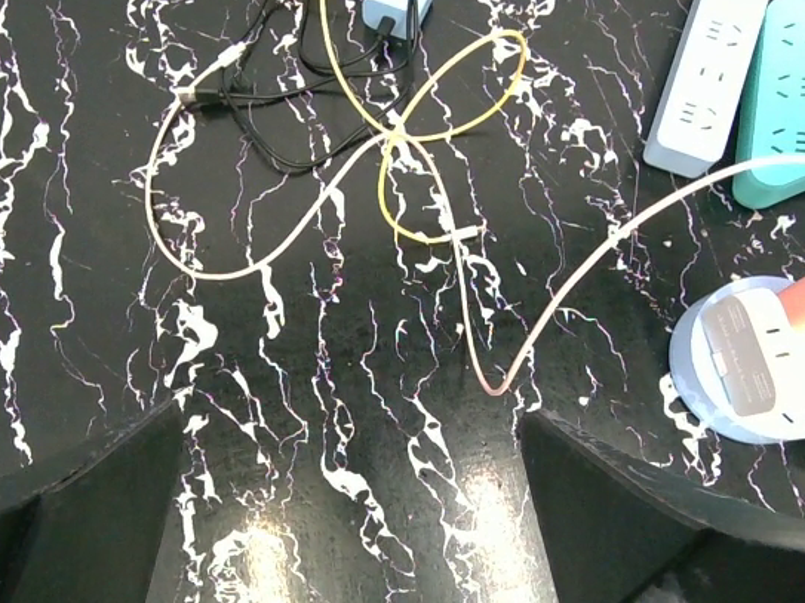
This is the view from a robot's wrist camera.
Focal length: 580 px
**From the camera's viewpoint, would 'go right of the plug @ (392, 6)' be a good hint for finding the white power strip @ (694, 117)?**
Yes

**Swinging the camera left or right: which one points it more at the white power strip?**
Right

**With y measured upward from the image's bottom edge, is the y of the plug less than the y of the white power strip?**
No

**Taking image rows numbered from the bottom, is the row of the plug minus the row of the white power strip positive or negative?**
Positive

